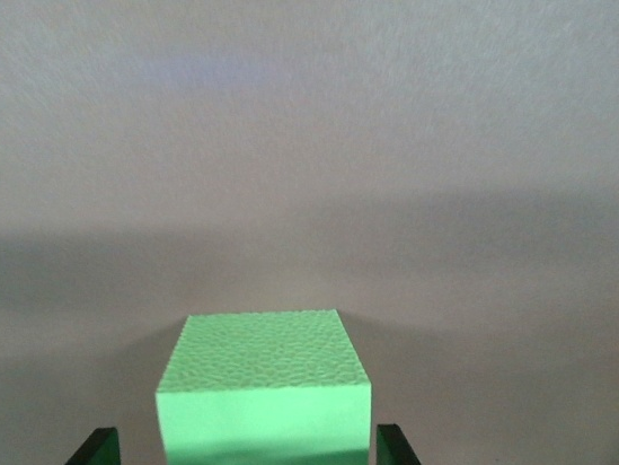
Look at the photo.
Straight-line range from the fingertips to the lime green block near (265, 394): 5.0 cm.
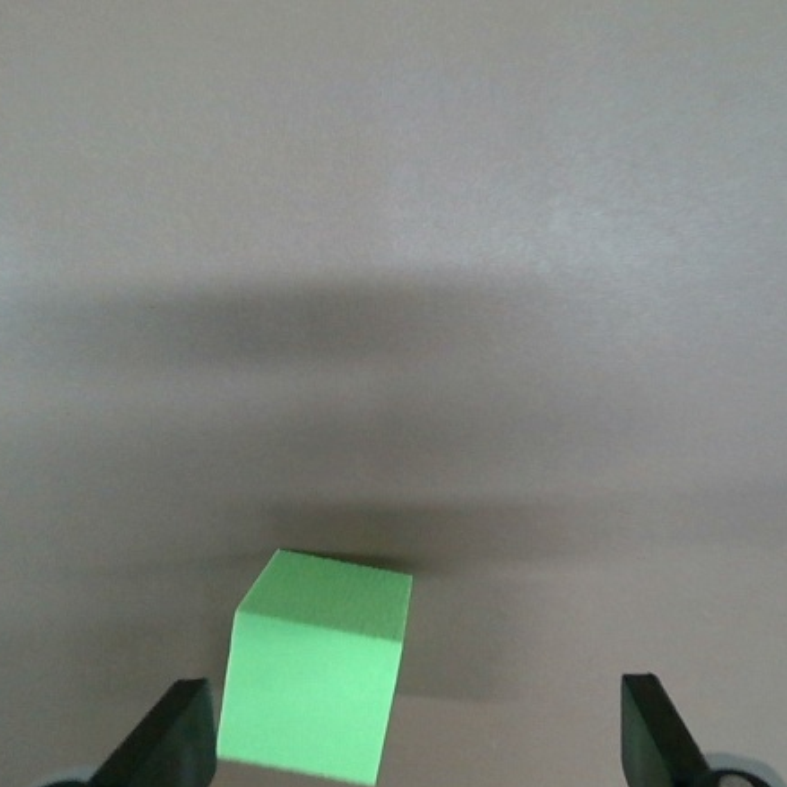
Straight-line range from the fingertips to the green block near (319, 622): 9.6 cm.
